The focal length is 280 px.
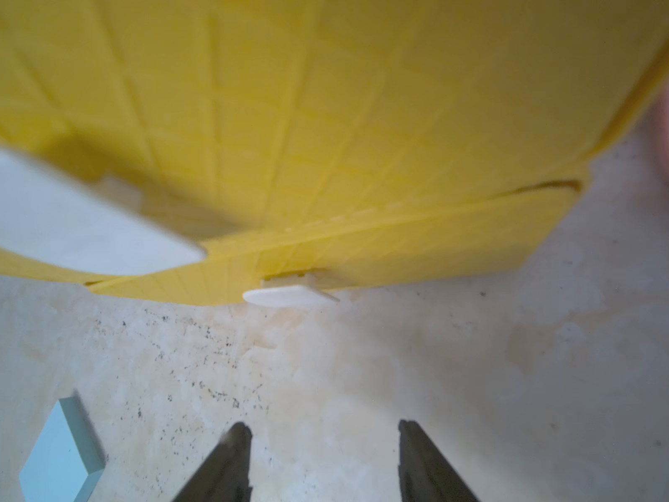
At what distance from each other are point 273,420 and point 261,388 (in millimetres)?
17

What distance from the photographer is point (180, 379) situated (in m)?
0.19

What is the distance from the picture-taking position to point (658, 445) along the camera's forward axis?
0.09m

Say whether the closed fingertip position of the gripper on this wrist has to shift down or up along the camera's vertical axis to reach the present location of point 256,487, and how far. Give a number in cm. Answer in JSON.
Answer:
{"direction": "down", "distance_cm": 6.6}

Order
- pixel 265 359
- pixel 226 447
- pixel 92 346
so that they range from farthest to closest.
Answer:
pixel 92 346, pixel 265 359, pixel 226 447

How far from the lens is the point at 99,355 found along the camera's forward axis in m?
0.23

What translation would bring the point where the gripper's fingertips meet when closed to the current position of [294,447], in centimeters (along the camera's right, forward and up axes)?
(-1.9, 5.0, -4.2)

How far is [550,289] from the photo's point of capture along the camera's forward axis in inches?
4.55

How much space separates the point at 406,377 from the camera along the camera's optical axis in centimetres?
12.9

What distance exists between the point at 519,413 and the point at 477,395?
15 mm

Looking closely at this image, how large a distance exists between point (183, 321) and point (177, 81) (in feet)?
0.65

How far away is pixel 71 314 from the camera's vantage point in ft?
0.88

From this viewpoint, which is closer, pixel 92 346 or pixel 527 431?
pixel 527 431

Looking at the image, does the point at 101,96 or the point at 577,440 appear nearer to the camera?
the point at 101,96

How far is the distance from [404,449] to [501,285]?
7.6 centimetres

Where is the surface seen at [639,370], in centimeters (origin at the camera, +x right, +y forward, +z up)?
(10.7, 10.0, -3.9)

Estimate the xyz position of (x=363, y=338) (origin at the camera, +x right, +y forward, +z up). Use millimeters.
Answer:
(15, 141, -42)

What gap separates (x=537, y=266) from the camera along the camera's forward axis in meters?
0.12

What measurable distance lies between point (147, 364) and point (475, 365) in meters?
0.22

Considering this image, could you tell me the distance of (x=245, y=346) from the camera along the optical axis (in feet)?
0.56

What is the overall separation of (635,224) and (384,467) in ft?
0.45

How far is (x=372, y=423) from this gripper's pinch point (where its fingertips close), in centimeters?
4.8

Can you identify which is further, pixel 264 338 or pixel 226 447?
pixel 264 338

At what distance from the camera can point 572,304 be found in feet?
0.37

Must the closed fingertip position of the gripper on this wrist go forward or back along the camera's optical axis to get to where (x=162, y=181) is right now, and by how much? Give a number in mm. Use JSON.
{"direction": "back", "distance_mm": 43}

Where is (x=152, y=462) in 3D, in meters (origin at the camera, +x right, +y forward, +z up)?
(-0.124, 0.182, -0.134)

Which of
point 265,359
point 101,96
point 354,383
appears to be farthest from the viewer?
point 265,359
